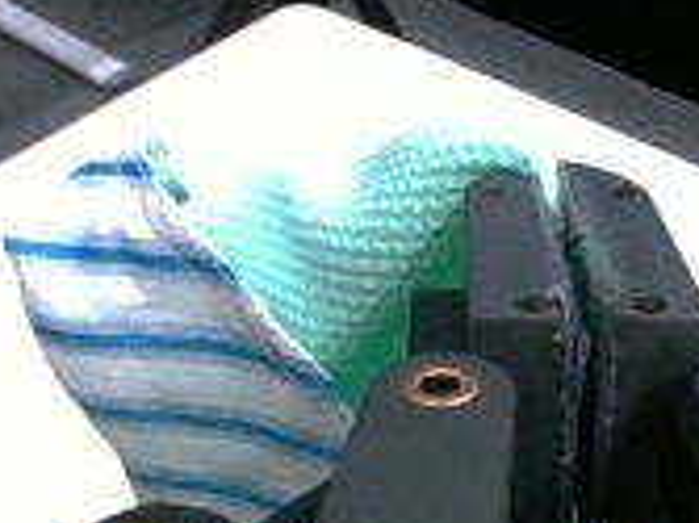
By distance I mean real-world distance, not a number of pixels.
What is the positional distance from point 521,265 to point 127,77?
71.26 inches

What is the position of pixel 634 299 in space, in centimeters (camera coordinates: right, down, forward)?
(2.5, 0.3, 7.9)

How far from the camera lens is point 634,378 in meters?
0.078

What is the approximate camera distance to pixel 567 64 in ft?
6.045

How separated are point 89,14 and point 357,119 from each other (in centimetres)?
156.6

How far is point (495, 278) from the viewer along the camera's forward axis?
0.276 feet

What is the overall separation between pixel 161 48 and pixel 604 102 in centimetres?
92.4

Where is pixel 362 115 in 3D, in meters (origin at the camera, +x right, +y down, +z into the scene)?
(0.010, -0.100, 0.615)

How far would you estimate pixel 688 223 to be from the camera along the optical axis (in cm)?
54.9

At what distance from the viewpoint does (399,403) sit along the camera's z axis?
0.227ft

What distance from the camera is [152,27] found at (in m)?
1.984

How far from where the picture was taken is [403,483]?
61mm

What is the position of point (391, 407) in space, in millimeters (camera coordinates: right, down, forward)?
(3, 11, 69)

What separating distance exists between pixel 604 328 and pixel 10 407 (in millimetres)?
404

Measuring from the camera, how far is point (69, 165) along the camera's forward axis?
0.564 metres

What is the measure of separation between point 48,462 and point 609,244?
0.375 m

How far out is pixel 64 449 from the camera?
424 mm
